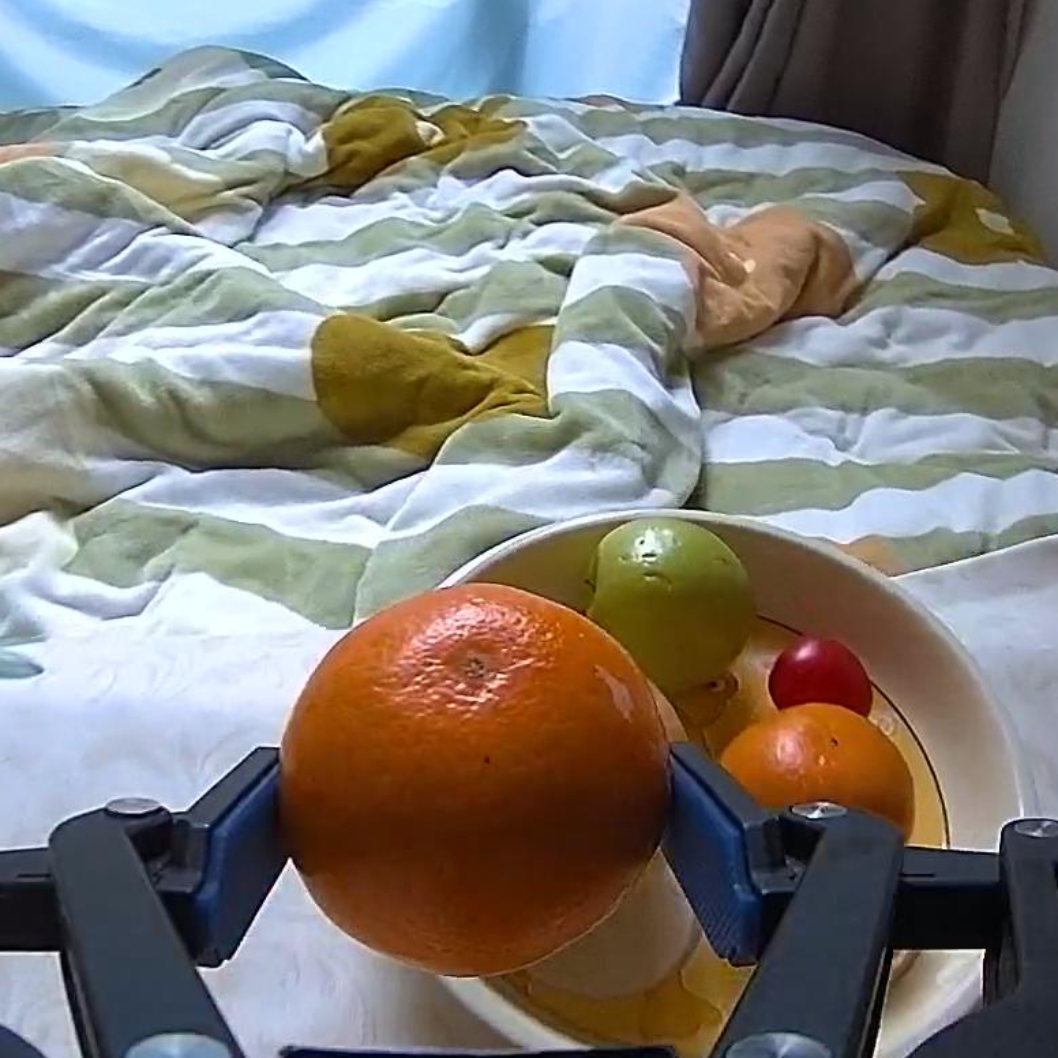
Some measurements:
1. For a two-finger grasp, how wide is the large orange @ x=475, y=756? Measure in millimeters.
Roughly 48 millimeters.
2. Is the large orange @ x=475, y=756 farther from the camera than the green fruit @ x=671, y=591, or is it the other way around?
I think the green fruit.
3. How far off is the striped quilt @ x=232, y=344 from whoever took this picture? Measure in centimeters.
Roughly 69.2 centimeters.
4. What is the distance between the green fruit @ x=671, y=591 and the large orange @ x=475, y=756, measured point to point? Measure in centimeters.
18.5 centimeters or so.
